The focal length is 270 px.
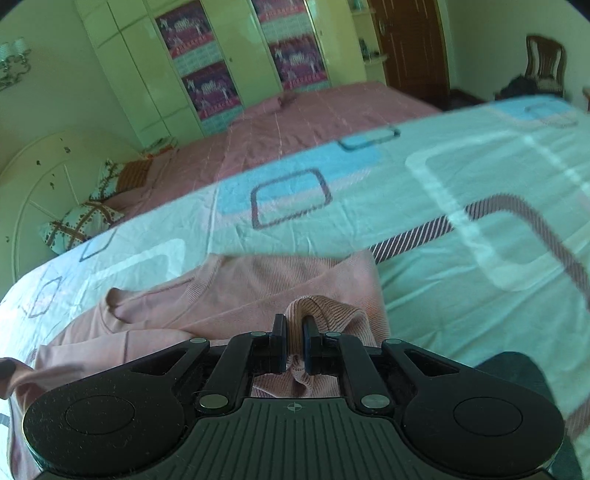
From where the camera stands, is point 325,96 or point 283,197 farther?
point 325,96

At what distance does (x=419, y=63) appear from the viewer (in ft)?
7.226

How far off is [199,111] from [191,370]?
2419mm

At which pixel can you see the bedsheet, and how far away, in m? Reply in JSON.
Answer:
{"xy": [443, 177], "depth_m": 0.294}

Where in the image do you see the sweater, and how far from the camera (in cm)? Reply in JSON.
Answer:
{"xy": [265, 287], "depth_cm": 26.0}

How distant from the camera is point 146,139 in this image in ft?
6.775

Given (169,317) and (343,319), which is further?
(169,317)

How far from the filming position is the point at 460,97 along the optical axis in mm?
2222

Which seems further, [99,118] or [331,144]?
[99,118]

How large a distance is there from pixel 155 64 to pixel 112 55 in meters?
0.440

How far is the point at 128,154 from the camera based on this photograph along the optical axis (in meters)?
1.824

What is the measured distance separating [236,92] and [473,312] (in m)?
2.315

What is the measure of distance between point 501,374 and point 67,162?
1.899 m

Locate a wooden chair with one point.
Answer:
(543, 65)

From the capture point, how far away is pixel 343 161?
0.384 meters

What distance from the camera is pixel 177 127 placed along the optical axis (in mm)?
2057

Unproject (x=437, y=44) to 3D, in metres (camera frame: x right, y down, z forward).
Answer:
(1.548, -2.292, 2.029)

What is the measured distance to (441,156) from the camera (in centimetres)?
32.4

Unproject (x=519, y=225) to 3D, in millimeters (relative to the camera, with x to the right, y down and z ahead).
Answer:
(232, -31, 214)

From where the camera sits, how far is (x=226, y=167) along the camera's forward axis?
1070 millimetres
